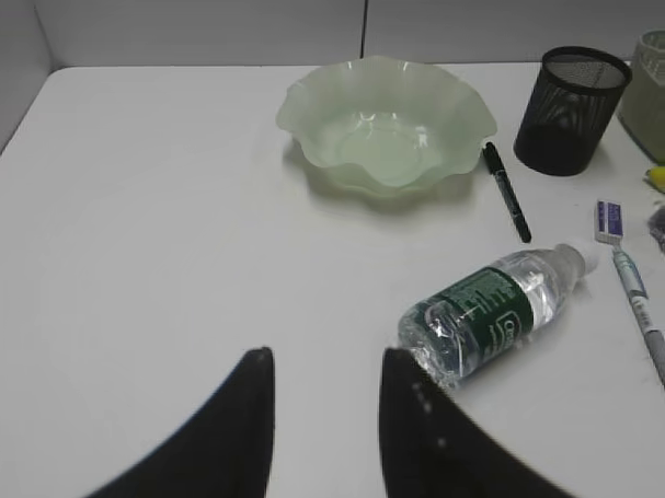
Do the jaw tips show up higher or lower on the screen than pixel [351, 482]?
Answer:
Higher.
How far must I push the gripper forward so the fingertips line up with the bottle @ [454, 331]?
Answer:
Around 8.5 in.
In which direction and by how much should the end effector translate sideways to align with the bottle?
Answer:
3.5 in right.
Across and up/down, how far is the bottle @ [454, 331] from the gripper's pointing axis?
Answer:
3.5 in right, then 4.3 in down.
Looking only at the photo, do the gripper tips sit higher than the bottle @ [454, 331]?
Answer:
No.
